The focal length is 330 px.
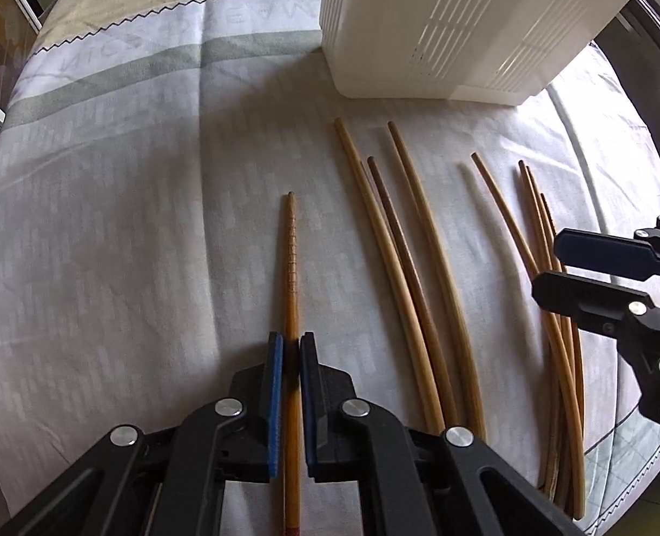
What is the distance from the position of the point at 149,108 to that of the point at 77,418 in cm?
15.6

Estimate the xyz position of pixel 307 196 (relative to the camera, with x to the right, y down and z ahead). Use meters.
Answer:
(-0.010, -0.031, 0.141)

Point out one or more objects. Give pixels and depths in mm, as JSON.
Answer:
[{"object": "pale patterned tablecloth", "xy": [119, 210], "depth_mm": 126}]

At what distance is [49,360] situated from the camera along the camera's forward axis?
0.108 metres

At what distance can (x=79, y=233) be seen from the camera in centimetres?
12.1

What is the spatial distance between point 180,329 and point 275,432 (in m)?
0.071

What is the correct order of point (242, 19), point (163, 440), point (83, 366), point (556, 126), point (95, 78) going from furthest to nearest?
point (556, 126), point (242, 19), point (95, 78), point (83, 366), point (163, 440)

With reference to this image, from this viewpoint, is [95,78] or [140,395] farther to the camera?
[95,78]

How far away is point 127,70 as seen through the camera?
0.460 ft

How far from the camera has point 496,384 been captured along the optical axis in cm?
13.9

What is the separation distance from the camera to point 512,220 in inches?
5.90

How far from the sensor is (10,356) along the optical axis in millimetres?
102

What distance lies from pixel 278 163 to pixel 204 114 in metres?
0.046

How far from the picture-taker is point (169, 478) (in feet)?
0.161

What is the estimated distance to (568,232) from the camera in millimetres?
127

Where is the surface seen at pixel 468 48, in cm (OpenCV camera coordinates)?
(6.7, -9.8, 11.9)

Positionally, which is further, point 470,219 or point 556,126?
point 556,126

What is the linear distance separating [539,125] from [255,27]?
191 mm
